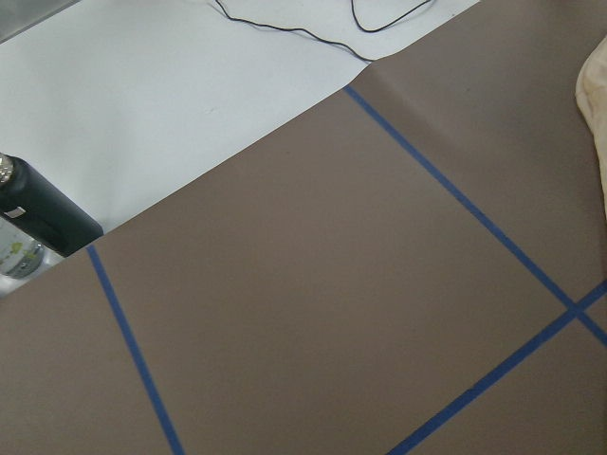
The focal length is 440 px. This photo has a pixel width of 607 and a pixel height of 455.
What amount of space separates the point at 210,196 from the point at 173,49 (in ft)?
1.427

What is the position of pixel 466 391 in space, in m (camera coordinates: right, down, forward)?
(0.152, 0.152, 0.414)

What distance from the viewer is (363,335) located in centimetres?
44.6

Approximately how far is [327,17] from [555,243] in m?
0.601

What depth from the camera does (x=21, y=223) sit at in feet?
1.646

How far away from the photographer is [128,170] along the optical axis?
0.691 metres

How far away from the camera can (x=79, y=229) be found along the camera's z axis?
0.552 m

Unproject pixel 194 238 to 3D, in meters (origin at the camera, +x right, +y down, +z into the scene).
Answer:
(-0.126, 0.010, 0.511)

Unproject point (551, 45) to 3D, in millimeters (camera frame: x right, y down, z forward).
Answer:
(350, -261, 622)

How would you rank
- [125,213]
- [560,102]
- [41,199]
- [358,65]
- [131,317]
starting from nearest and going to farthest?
1. [131,317]
2. [41,199]
3. [560,102]
4. [125,213]
5. [358,65]

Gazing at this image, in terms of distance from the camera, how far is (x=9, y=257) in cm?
51.0

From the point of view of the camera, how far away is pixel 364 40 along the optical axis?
2.645ft

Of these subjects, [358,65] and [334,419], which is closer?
[334,419]

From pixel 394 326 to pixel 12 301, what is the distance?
1.366 ft

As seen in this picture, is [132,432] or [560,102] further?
[560,102]

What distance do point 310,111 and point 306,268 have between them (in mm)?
227

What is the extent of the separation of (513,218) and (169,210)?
39.9 centimetres

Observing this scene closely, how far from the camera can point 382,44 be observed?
2.623 feet

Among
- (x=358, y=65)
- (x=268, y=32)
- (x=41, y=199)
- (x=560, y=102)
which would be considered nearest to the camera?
(x=41, y=199)

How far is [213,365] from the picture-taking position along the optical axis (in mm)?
442

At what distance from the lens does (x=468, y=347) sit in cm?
43.3

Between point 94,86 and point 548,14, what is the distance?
755 millimetres

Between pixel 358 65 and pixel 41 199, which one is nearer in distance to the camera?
pixel 41 199
